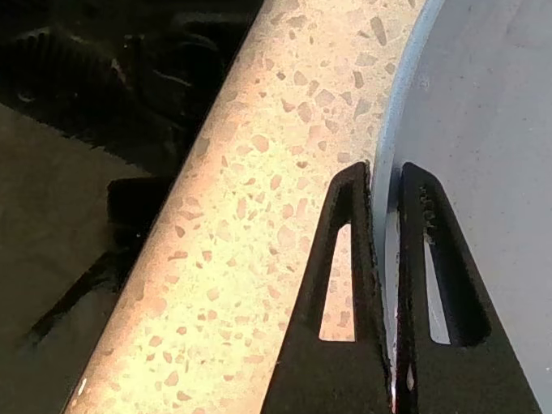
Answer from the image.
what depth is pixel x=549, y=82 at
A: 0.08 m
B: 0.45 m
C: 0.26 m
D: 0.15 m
D: 0.15 m
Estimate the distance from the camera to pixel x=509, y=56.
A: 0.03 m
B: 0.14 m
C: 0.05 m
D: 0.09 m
B: 0.14 m
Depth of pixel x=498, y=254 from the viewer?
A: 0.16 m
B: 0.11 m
A: 0.16 m
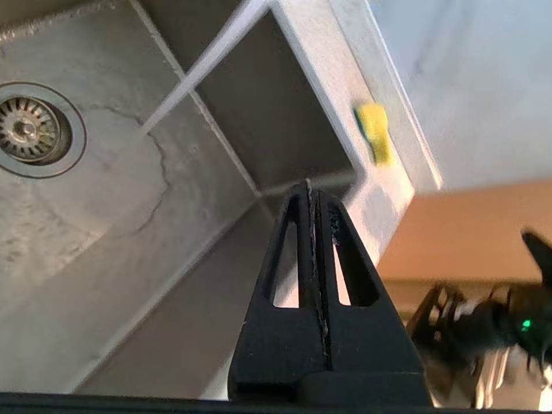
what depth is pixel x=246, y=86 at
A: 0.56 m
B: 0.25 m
A: 0.56 m
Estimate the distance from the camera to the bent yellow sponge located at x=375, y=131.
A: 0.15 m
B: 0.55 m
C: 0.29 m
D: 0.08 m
B: 0.55 m
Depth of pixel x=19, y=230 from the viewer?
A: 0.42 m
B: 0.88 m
A: 0.42 m
